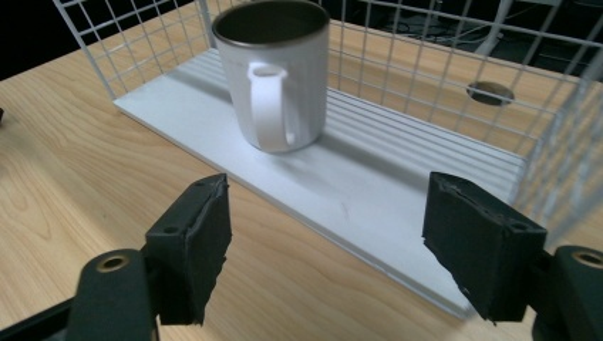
1. How far is the white mug at <275, 76> from me, looking through this camera?
20.2 cm
2. How far from the camera would you say the surface at <516, 130> is?
30.4 cm
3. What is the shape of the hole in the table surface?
The hole in the table surface is round.
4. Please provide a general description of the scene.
A light-coloured mug with a handle stands on a white board bordered by a white wire grid, on a wooden table. Two black gripper fingers extend into the view from the lower left and lower right. The area beyond the table is dark.
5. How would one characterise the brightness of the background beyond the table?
Very dark.
6. What's the distance to the surface at <516, 287> from the camera position?
7.1 cm
7. Depth estimate for the surface at <386, 183>, please.
24.9 cm
